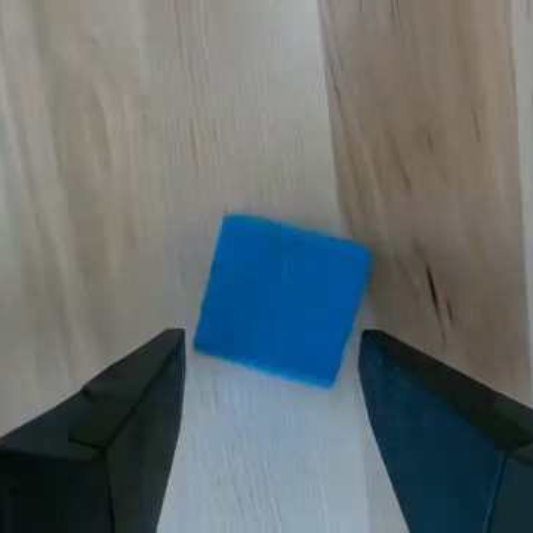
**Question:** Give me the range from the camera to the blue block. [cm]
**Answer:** 11.0 cm

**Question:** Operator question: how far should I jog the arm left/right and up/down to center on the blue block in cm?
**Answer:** 0.1 cm right; 1.8 cm up

